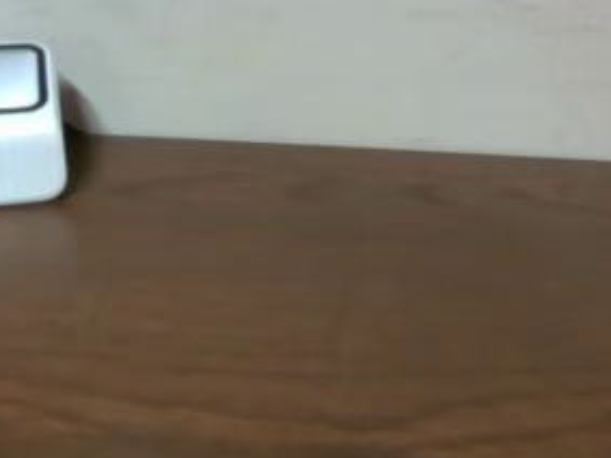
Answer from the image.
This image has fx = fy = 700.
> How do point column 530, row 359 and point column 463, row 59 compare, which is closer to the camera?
point column 530, row 359
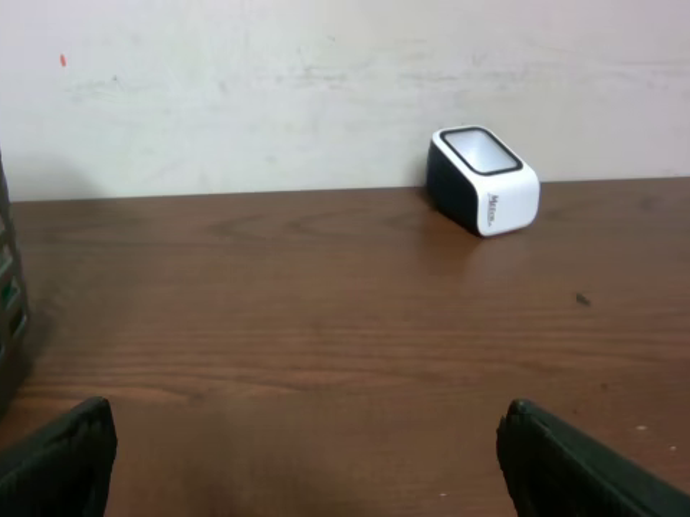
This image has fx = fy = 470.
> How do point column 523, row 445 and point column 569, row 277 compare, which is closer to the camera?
point column 523, row 445
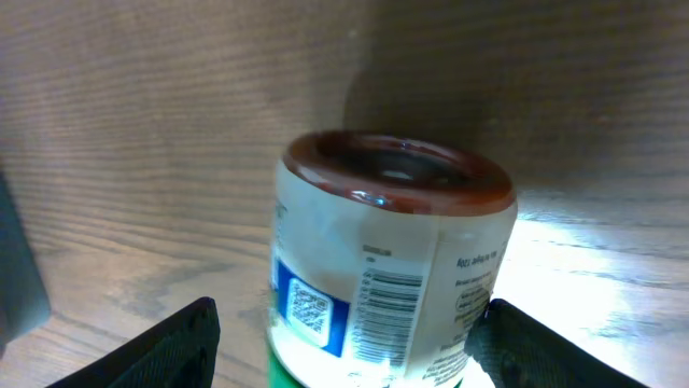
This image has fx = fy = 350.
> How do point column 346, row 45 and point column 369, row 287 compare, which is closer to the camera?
point column 369, row 287
